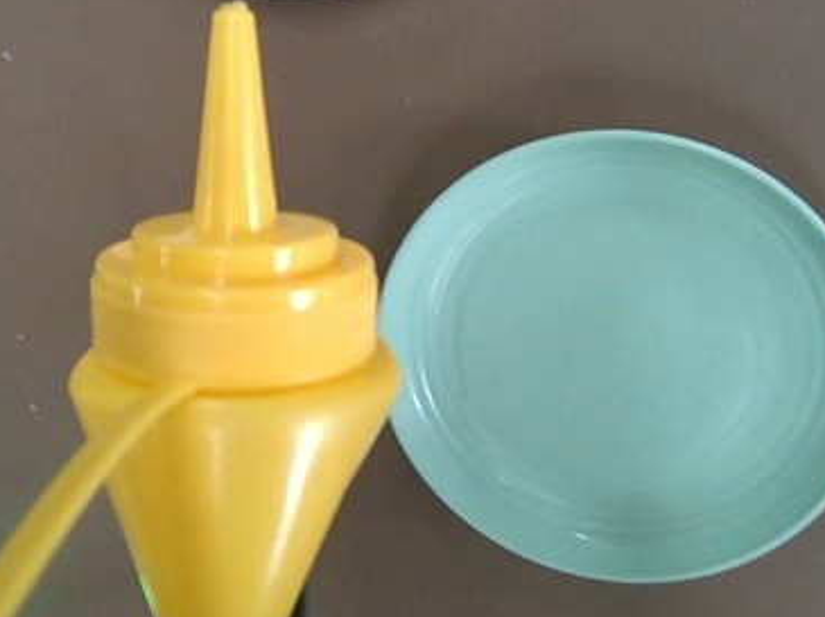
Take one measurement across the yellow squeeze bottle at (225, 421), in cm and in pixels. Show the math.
True size ~ 3.9 cm
Endpoints: (75, 371), (358, 465)
Apparent size = sqrt((358 - 75)**2 + (465 - 371)**2) = 298 px
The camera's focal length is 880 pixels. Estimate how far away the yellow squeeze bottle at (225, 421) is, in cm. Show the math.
Distance from the camera = focal length * true size / apparent size = 880 * 3.9 / 298 = 11.5 cm
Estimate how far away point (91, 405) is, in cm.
10.9
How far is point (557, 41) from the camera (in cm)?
35.2
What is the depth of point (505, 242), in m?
0.379
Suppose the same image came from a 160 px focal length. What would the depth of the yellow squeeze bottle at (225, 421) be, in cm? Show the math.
Distance from the camera = focal length * true size / apparent size = 160 * 3.9 / 298 = 2.1 cm
